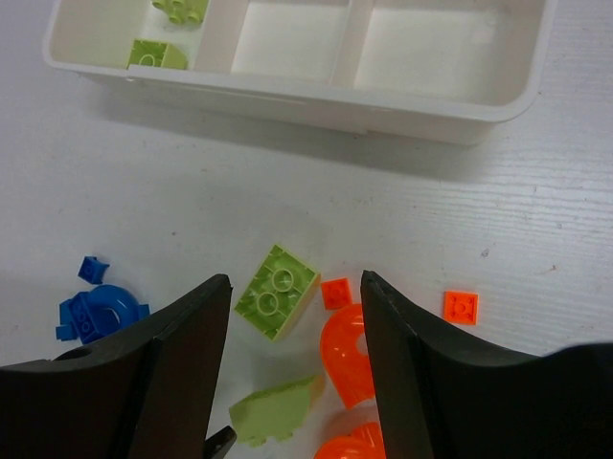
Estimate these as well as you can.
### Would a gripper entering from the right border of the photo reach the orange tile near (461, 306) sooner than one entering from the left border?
yes

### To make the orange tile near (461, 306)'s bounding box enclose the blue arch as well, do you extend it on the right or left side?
left

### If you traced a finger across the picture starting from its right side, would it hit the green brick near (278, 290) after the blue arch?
no

